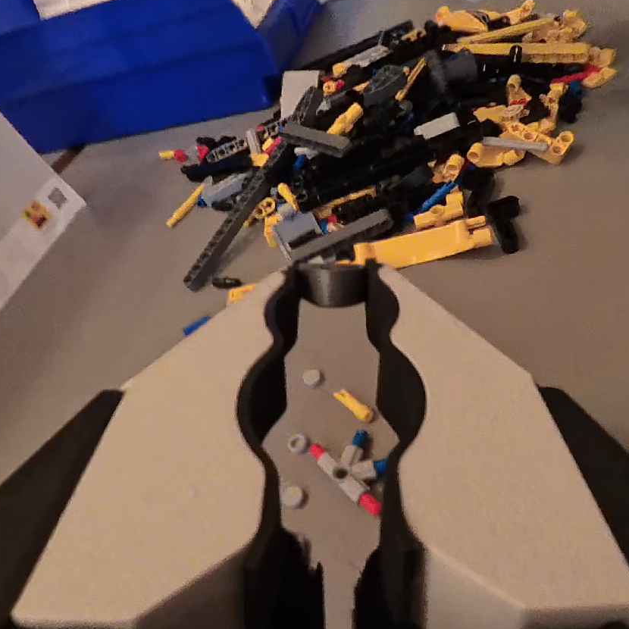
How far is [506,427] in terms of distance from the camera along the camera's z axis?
8.6cm

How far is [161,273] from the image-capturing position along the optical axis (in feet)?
1.193

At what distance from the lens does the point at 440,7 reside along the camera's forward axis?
0.486 metres

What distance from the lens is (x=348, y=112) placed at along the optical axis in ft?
1.099

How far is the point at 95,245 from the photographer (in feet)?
1.352

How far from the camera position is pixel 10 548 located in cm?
7.1

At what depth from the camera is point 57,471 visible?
8.1cm
